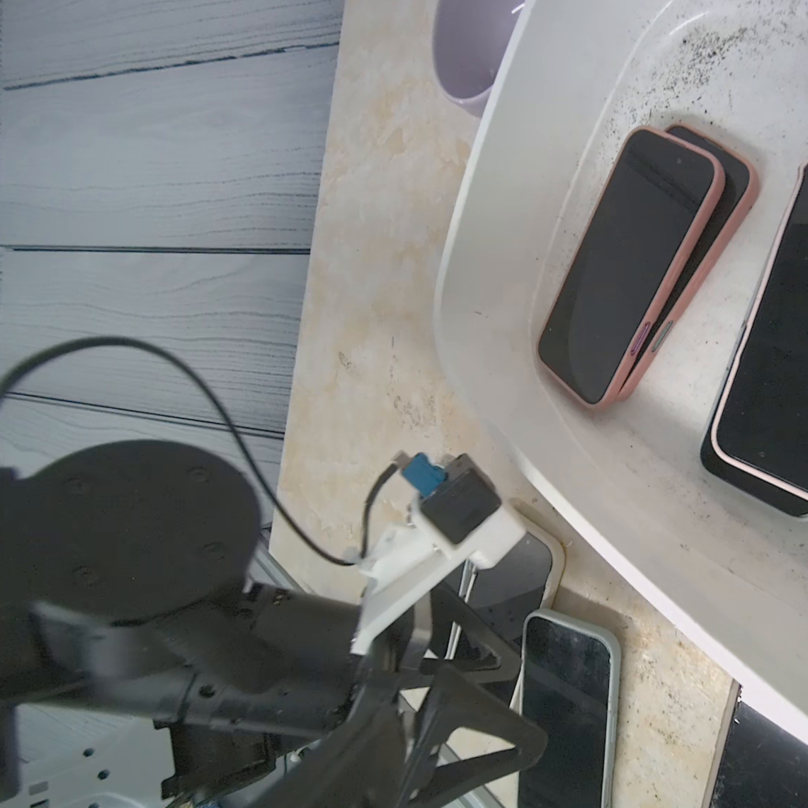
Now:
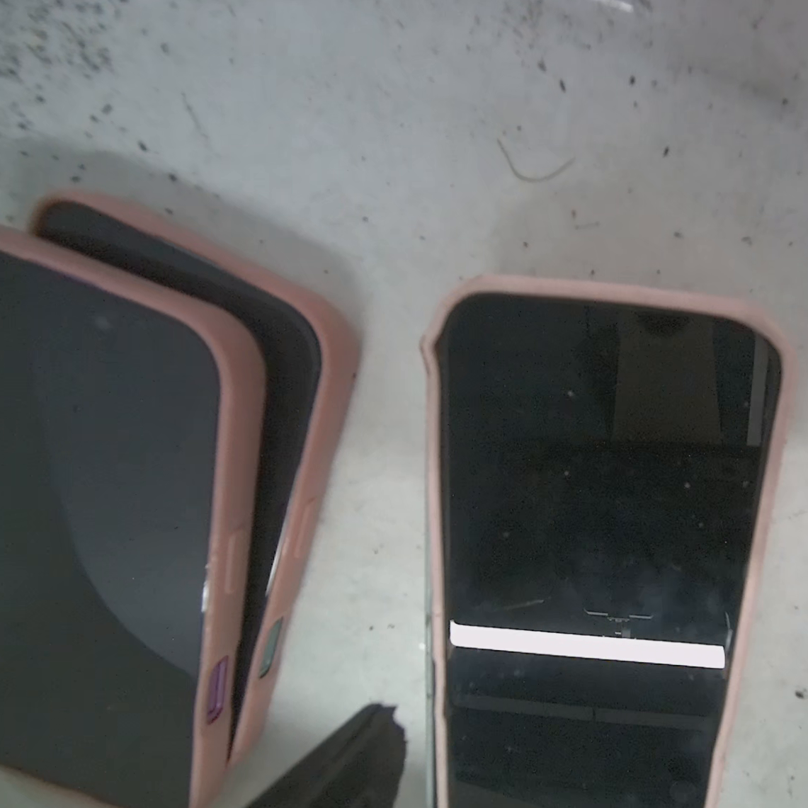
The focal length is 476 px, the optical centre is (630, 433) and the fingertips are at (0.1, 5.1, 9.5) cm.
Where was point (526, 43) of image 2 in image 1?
out of view
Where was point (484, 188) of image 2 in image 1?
out of view
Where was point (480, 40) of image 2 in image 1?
out of view
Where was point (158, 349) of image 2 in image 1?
[695, 170]
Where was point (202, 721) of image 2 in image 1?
[628, 353]
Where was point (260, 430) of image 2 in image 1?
[709, 217]
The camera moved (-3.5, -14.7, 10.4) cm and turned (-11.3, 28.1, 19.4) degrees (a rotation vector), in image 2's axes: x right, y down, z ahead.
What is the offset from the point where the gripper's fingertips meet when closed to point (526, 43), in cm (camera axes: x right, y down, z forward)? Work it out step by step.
Match in image 1: out of view, so can't triangulate
Estimated depth ≈ 10.1 cm
Right of the camera ≈ -2.2 cm
Down from the camera ≈ -7.7 cm
Offset = (right, down, depth) - fingertips = (-2.2, -7.7, 10.1) - (0.1, 5.1, 9.5) = (-2.3, -12.8, 0.6) cm
If I closed now, would that point be between the fingertips? no
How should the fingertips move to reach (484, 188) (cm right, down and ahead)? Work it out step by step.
Match in image 1: out of view, so can't triangulate
Estimated depth ≈ 10.9 cm
Right of the camera ≈ -3.4 cm
Down from the camera ≈ -5.2 cm
Offset = (right, down, depth) - fingertips = (-3.4, -5.2, 10.9) - (0.1, 5.1, 9.5) = (-3.5, -10.3, 1.4) cm
If I closed now, would that point be between the fingertips? no
